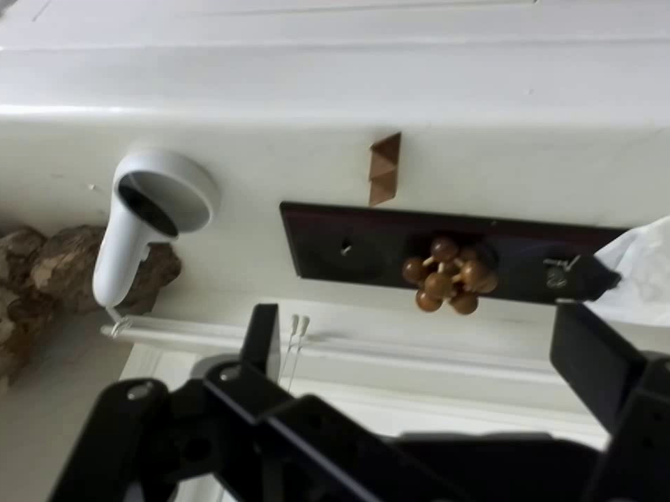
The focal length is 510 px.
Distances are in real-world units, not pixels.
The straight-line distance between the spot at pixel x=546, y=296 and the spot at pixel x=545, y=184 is 13.1 cm.
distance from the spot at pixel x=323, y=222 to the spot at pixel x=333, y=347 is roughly 15.8 cm
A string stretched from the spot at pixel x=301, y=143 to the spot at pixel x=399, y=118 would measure 7.2 cm.
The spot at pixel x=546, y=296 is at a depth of 44.4 cm.
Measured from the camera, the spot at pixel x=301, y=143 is 36.2 cm away.
